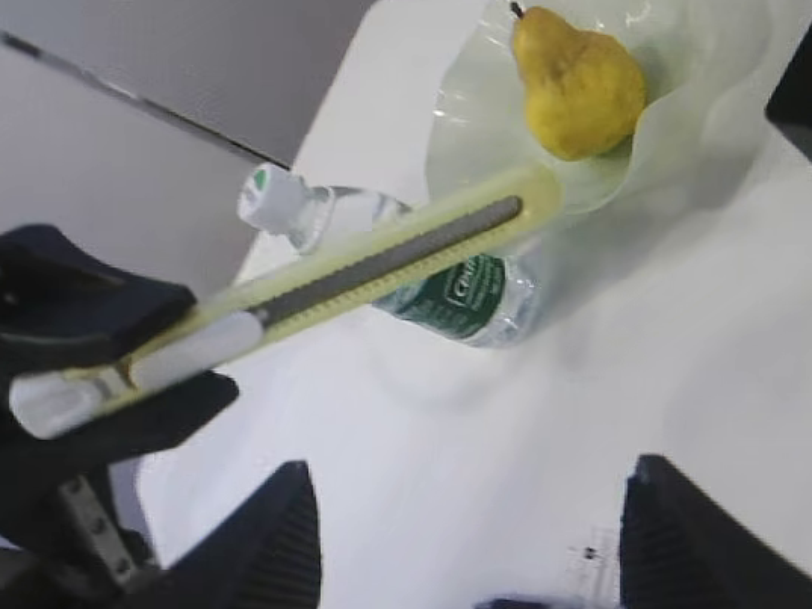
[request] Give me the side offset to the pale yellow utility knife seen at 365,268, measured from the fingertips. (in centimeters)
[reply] Left: 2.2 centimetres
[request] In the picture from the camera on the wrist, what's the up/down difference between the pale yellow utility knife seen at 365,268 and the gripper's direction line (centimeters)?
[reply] Up: 1.3 centimetres
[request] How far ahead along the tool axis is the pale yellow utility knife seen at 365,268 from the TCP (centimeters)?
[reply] 6.5 centimetres
